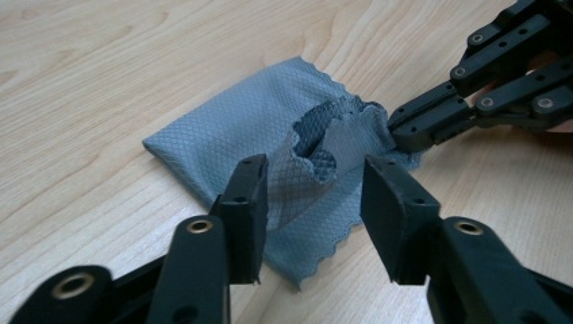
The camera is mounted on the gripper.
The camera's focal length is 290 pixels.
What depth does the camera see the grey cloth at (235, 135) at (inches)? 6.6
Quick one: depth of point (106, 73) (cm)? 19.8
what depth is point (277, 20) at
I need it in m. 0.264
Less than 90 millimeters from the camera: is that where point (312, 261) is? No
